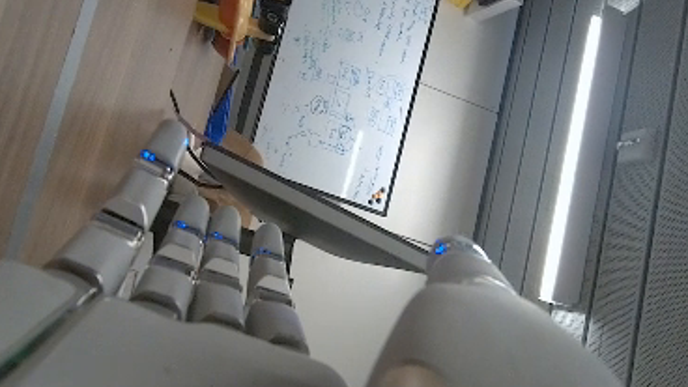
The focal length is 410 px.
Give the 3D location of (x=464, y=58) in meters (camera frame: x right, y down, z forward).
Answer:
(0.717, -0.749, 2.668)

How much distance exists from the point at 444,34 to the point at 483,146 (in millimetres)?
670

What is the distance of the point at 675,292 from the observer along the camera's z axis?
1.477 meters

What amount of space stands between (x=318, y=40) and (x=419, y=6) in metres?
0.581

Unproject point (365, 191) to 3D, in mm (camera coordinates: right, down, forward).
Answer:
(103, -4, 2195)

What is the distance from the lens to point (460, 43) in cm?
266.7

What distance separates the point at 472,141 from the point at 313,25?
1.166m

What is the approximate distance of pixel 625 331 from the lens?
158.5 centimetres

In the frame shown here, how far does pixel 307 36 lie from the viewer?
2141 mm

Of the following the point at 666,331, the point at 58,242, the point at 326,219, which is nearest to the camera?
the point at 58,242

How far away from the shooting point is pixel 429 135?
2.561m

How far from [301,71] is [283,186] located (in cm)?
167.8

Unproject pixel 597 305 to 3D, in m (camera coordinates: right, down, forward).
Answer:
(0.986, 0.414, 1.716)

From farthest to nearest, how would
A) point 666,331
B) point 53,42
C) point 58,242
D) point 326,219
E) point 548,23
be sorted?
point 548,23, point 666,331, point 326,219, point 58,242, point 53,42

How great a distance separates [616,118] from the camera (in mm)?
1920

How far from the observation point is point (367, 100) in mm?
2214

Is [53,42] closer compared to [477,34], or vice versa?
[53,42]

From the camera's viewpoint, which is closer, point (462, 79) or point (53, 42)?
point (53, 42)

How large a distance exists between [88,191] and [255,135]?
177.0 cm

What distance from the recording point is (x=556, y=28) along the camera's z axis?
2481 millimetres

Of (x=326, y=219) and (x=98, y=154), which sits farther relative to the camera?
(x=326, y=219)

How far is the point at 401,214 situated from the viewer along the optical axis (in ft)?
8.127

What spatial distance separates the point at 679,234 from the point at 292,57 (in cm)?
170.2
